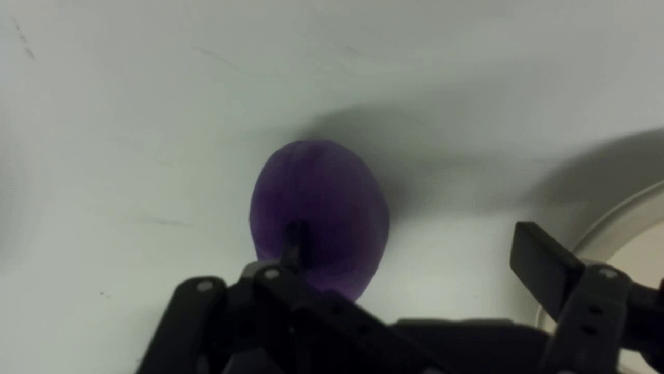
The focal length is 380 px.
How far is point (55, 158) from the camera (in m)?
0.25
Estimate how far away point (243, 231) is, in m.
0.23
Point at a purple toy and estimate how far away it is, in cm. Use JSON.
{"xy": [317, 188], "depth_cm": 15.8}
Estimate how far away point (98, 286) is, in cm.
26.7
